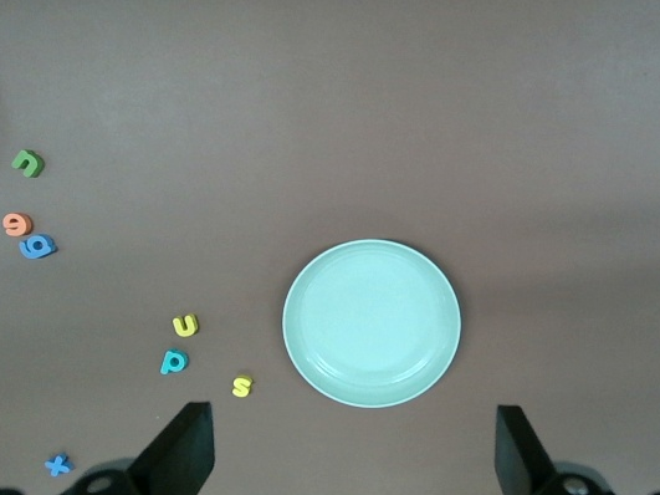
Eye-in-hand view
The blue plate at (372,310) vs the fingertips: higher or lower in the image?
higher
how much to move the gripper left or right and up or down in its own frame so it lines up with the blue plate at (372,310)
0.7 centimeters to the left, 6.5 centimeters down
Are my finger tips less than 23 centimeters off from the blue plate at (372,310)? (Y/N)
N
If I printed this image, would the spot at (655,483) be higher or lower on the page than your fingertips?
lower
